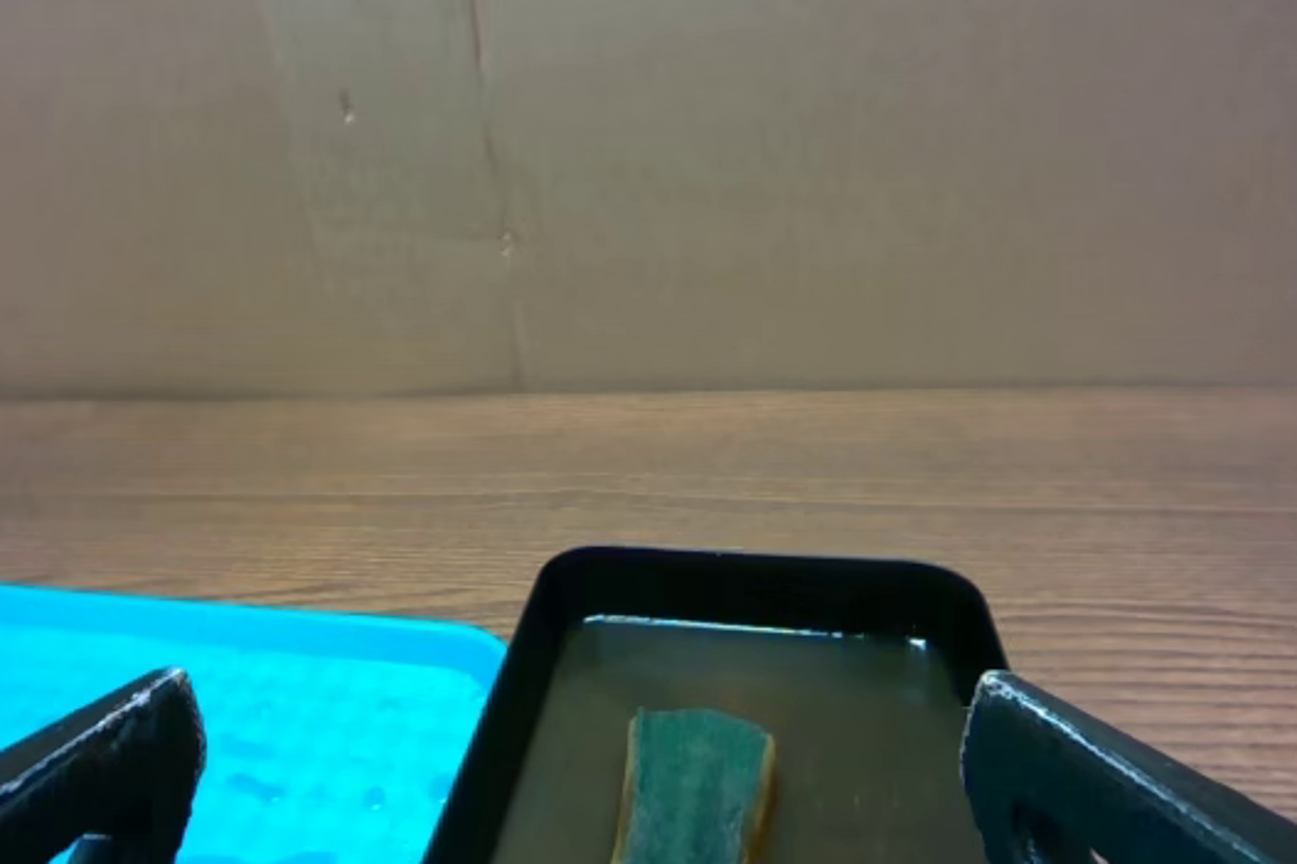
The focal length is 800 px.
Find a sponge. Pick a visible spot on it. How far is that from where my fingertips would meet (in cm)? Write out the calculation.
Where the fingertips would meet: at (577, 713), depth: about 9.5 cm
Sponge: at (697, 776), depth: about 26.6 cm
Forward = object depth - fingertip depth = 26.6 - 9.5 = 17.1 cm
Right of the fingertips: about 4.0 cm
Down from the fingertips: about 8.4 cm
Total distance = sqrt(forward^2 + right^2 + down^2) = sqrt(17.1^2 + 4.0^2 + 8.4^2) = 19.5 cm
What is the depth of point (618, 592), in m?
0.38
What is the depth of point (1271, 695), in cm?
31.5
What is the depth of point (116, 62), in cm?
58.0
